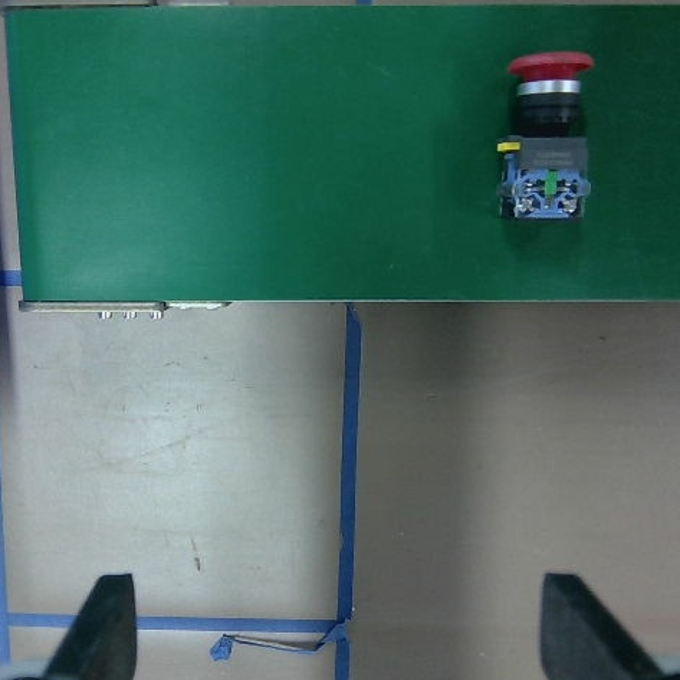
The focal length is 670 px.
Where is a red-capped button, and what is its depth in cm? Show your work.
Location: (542, 65)
Endpoints: (508, 69), (592, 63)
Span in pixels = sqrt((592 - 508)^2 + (69 - 63)^2) = 84 px
True span: about 4.0 cm
Depth = focal length * true span / span in pixels = 670 * 4.0 / 84 = 31.9 cm
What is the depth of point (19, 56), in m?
0.340
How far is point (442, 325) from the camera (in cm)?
43.0
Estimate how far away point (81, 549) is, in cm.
45.7
